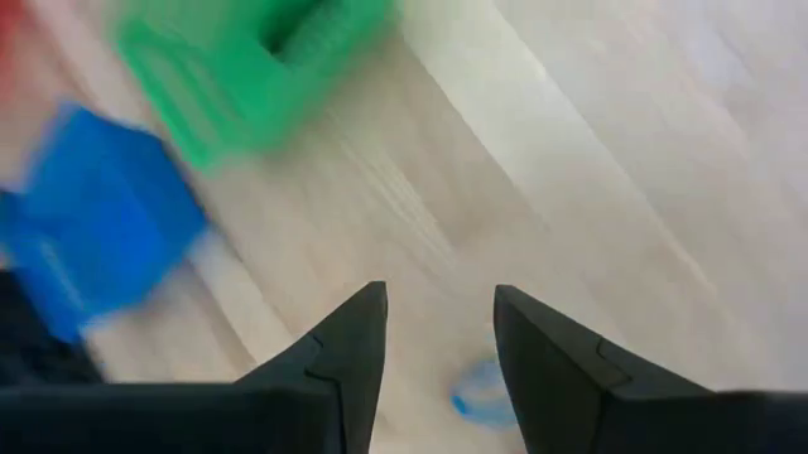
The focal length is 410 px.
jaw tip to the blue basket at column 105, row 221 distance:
36.3 centimetres
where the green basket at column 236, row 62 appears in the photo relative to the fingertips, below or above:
Above
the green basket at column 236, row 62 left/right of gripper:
Left
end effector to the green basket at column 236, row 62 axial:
19.8 centimetres
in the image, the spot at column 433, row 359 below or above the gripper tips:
Below
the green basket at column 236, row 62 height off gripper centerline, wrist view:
6.5 centimetres up
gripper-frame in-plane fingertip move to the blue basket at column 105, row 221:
27.1 centimetres left, then 6.0 centimetres down
